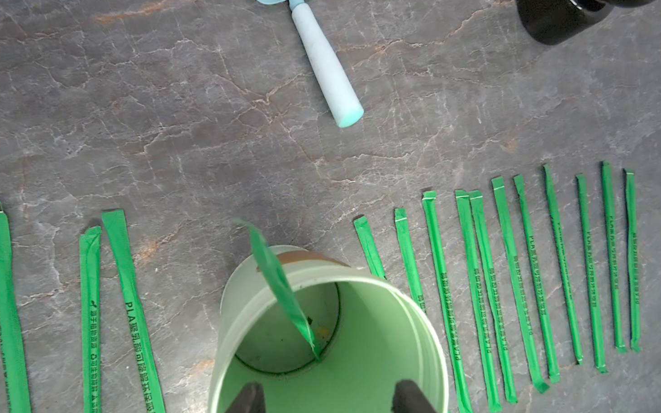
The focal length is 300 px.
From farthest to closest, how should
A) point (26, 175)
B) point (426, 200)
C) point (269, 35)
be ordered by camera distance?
point (426, 200)
point (269, 35)
point (26, 175)

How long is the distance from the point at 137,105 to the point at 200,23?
0.270 ft

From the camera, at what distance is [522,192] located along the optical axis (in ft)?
1.18

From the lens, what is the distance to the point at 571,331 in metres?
0.38

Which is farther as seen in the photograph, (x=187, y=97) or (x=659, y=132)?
(x=659, y=132)

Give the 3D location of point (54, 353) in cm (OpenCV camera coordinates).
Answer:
(-20.4, 10.2, 21.4)

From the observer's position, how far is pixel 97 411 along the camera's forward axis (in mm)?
216

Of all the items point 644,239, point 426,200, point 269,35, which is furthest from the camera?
point 644,239

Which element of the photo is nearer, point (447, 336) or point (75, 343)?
point (75, 343)

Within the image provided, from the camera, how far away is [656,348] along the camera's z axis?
0.43m

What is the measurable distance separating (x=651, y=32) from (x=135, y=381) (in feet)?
2.37

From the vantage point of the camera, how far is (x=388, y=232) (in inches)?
12.01

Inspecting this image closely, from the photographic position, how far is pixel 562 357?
372 millimetres

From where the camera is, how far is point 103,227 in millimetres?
229

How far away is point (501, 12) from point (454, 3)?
6.4 centimetres

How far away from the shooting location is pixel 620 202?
414 millimetres

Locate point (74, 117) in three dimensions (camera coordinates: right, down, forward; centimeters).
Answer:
(-19.1, -6.2, 22.7)

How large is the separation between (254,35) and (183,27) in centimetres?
5.7

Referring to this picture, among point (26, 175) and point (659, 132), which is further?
point (659, 132)

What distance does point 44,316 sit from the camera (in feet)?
0.70

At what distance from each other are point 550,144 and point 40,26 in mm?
500

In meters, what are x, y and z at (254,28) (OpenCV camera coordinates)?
(-0.066, -0.143, 0.273)

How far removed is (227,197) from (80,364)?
161 mm
